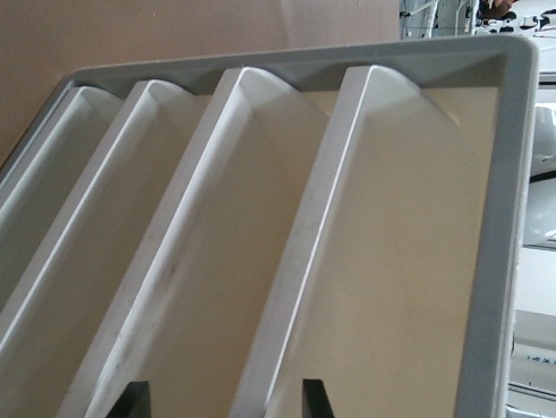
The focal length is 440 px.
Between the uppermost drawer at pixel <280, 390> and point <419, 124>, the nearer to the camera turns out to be the uppermost drawer at pixel <280, 390>.
